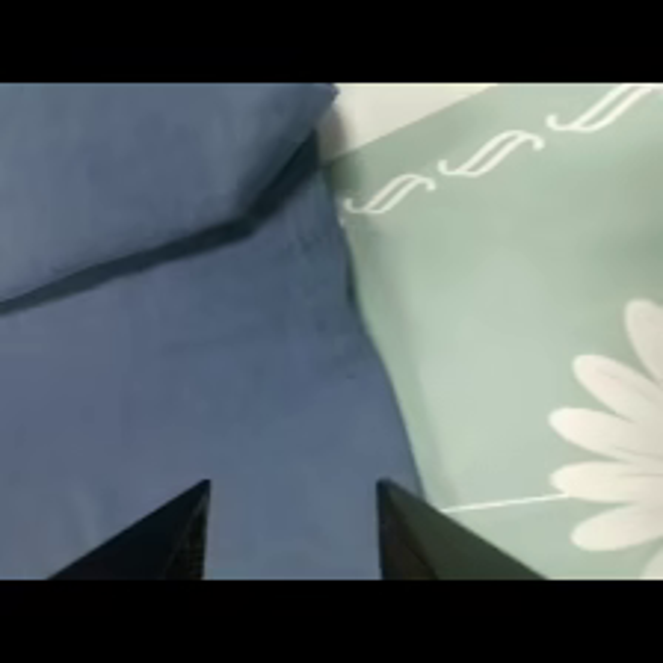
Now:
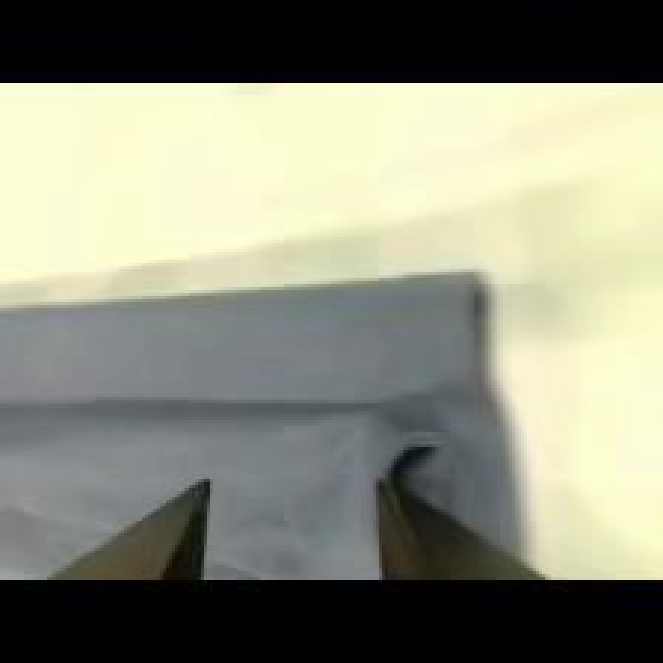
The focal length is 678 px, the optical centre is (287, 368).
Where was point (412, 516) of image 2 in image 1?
on the gripper
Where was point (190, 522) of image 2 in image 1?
on the gripper
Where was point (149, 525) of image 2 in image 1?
on the gripper
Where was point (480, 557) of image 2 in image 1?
on the gripper
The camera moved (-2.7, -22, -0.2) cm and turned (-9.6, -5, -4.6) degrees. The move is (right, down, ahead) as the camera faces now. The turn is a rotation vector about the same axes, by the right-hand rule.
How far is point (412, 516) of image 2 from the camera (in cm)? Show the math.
In image 1: it moves with the camera, so can't triangulate
Depth by eye ≈ 16.7 cm
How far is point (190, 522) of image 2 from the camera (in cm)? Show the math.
In image 1: it moves with the camera, so can't triangulate
Depth by eye ≈ 16.6 cm
